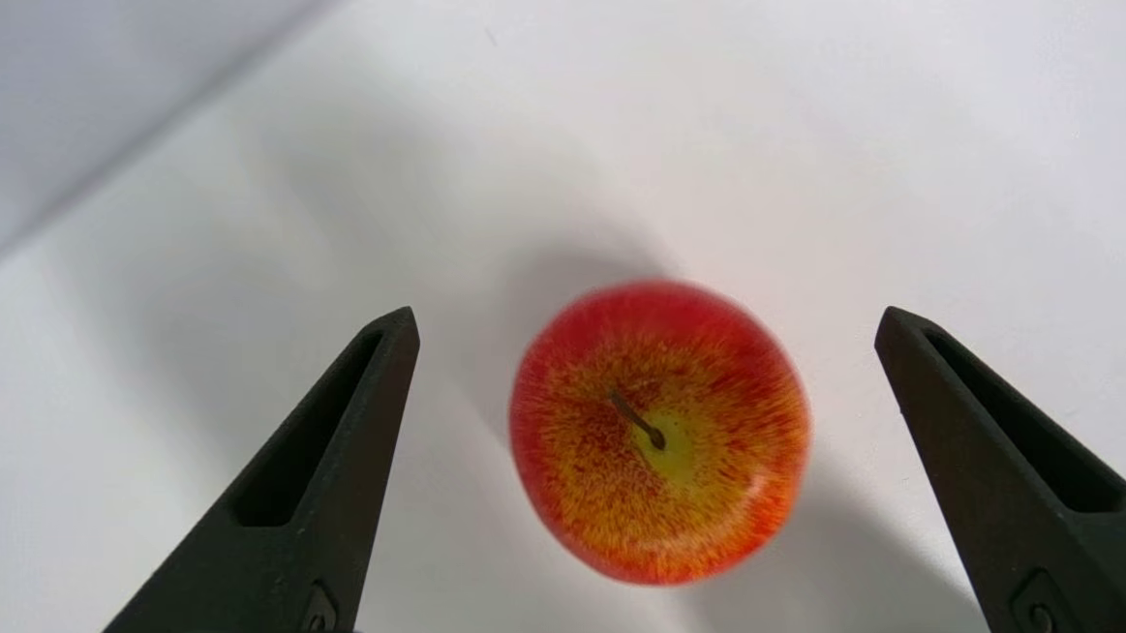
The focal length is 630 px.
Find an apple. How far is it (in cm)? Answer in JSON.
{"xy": [661, 412], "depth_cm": 15.1}
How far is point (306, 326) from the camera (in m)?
0.242
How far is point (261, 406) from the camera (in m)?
0.240
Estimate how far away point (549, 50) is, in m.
0.245
